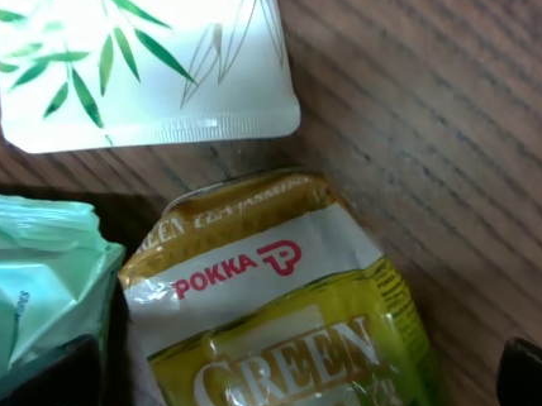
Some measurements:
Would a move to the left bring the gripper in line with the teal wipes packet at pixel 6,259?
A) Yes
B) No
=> A
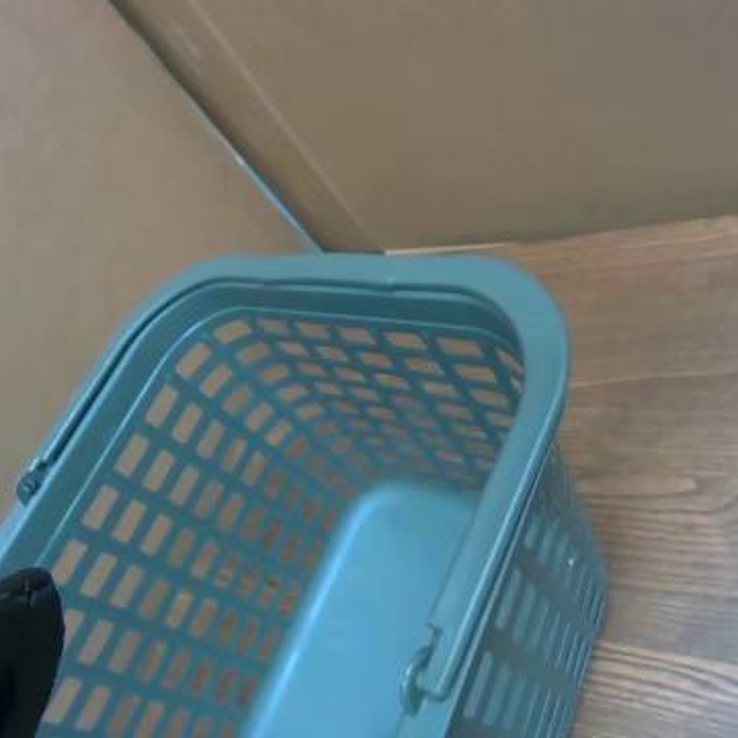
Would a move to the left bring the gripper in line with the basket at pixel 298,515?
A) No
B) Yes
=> B
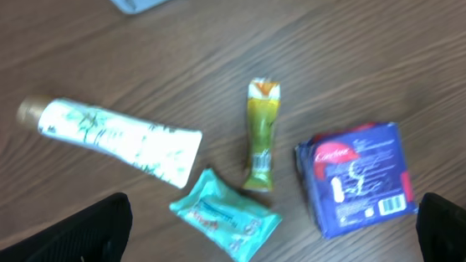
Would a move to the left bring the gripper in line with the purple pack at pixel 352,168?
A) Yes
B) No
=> B
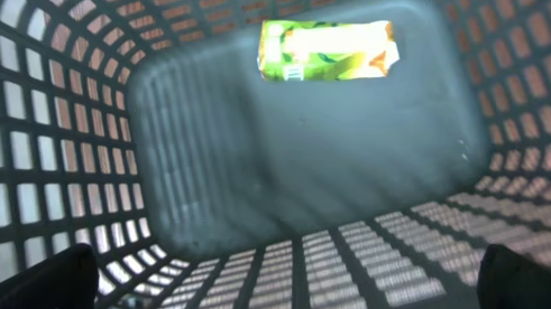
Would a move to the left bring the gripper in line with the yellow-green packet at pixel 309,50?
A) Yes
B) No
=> B
